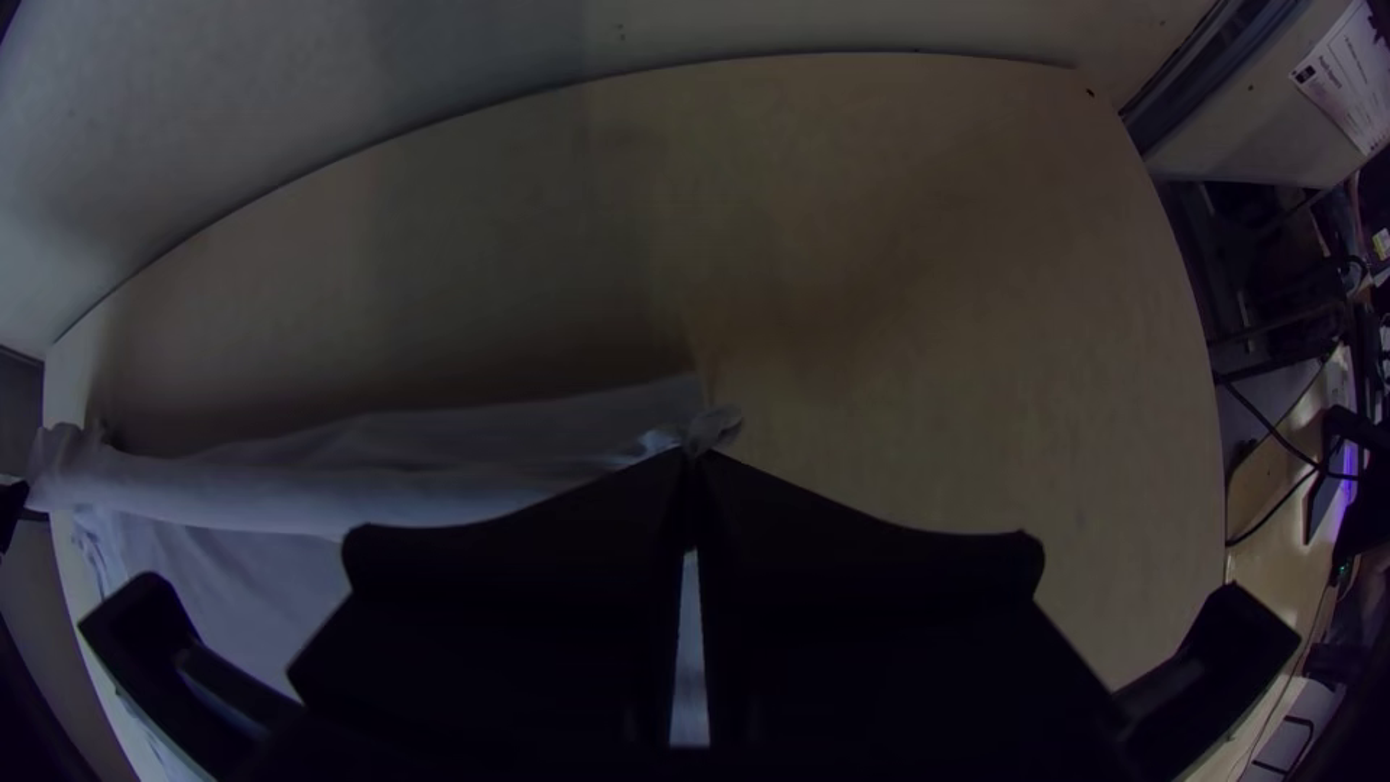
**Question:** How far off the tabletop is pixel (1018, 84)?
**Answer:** 0.0 cm

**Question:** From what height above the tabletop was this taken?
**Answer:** 17.6 cm

